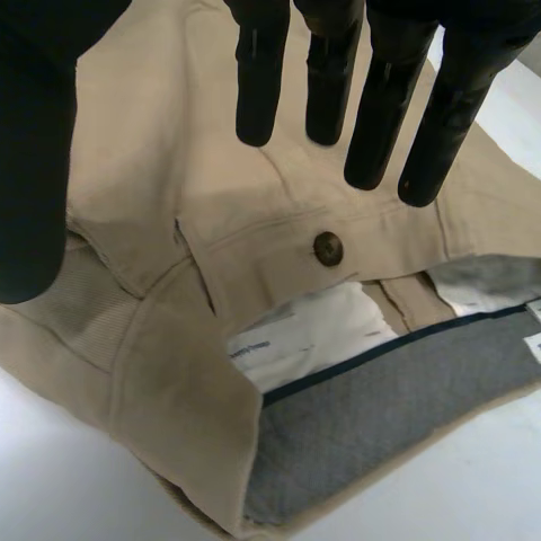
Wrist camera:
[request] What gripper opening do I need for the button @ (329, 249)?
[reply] 17mm
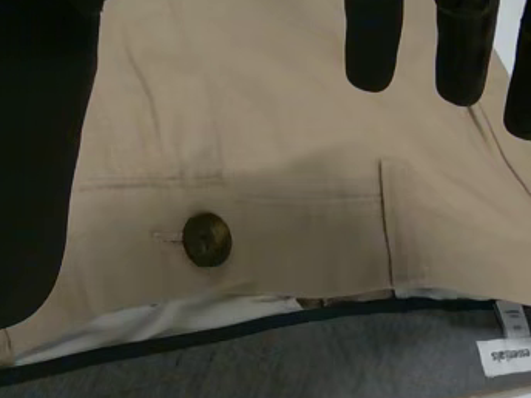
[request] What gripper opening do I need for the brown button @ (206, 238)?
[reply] 17mm
